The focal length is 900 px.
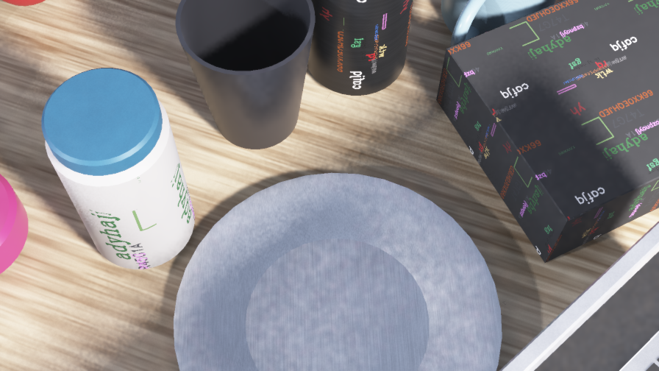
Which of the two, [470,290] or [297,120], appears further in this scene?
[297,120]

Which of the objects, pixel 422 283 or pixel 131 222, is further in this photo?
pixel 422 283

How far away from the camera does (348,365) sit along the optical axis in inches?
22.58

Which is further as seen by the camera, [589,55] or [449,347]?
[589,55]

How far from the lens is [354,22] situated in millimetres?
596

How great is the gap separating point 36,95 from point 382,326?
315 mm

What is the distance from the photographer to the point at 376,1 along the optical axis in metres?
0.58

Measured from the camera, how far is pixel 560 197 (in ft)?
1.85

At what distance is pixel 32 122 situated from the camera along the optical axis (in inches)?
26.19

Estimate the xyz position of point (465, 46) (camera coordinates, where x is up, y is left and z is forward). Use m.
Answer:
(0.096, -0.094, 0.620)

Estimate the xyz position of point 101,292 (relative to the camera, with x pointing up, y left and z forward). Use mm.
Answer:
(-72, 153, 601)

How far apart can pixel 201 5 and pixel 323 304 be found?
0.21m

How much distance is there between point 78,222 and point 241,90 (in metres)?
0.16

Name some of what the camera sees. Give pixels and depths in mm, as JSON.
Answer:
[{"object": "jar", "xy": [120, 165], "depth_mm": 492}, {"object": "cup", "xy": [248, 46], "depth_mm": 651}]

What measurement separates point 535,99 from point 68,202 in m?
0.33

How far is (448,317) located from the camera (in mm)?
585

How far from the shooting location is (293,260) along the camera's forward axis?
609 millimetres

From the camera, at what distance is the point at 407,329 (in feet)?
1.92
